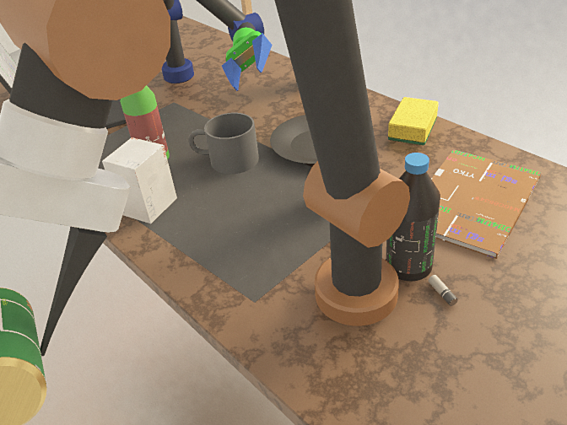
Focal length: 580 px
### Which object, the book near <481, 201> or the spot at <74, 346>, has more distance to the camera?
spot at <74, 346>

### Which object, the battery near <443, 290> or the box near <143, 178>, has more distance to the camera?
box

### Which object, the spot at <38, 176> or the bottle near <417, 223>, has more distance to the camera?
bottle near <417, 223>

